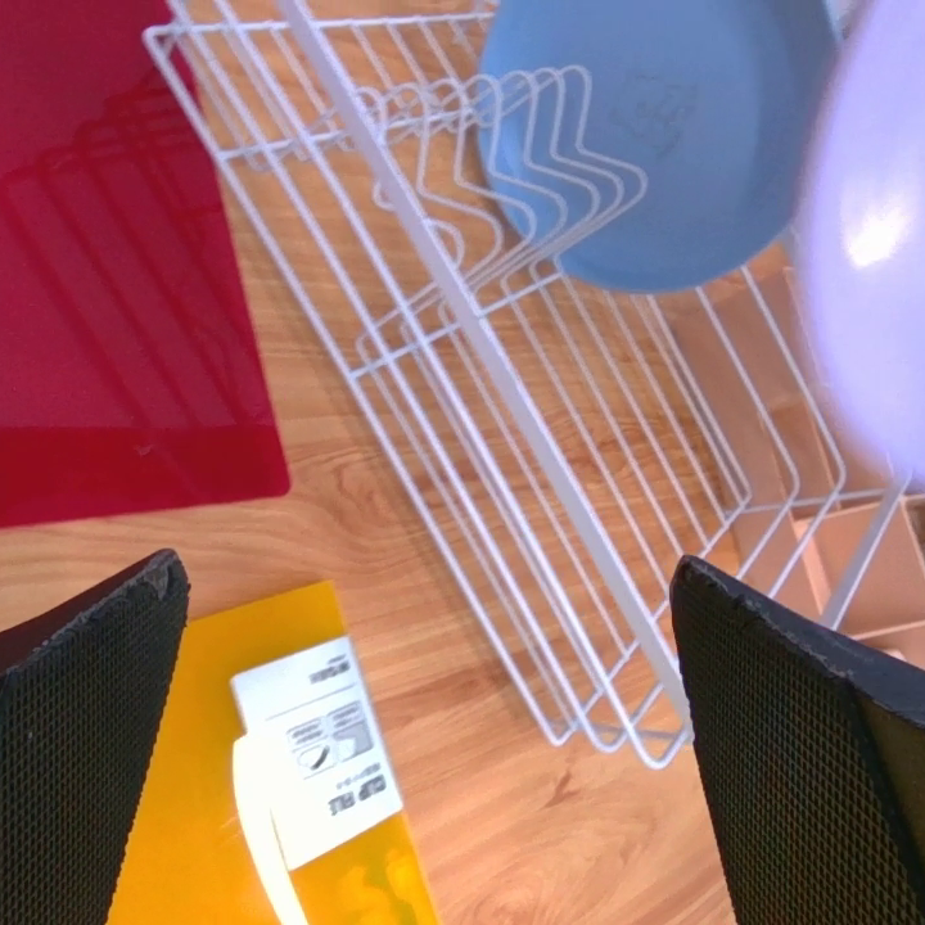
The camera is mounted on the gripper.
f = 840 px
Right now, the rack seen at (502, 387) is six inches from the gripper tips.
